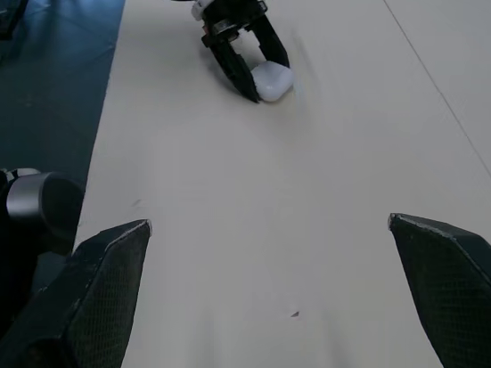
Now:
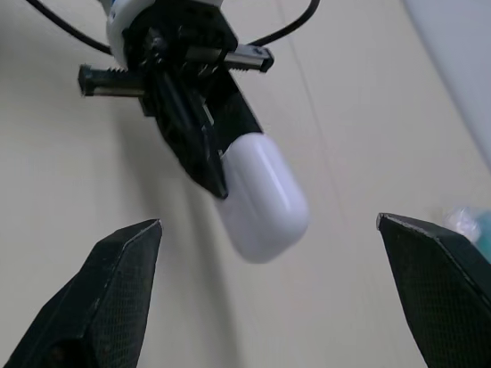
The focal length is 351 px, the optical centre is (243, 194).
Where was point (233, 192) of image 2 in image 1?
moved
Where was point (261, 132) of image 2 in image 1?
moved
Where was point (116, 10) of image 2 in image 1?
moved
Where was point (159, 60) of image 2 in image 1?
moved
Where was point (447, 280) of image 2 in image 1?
on the gripper
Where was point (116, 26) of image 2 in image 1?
moved
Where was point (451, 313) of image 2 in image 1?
on the gripper
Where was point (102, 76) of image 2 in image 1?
moved
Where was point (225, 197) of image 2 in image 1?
moved
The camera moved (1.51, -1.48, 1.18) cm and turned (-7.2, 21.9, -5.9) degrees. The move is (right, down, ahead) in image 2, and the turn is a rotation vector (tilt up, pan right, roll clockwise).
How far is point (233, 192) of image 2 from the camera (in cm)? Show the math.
Same point in image 1: it moved, so can't triangulate
Estimated depth ≈ 14.5 cm
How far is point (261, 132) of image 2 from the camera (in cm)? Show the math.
Same point in image 1: it moved, so can't triangulate
Estimated depth ≈ 17.5 cm
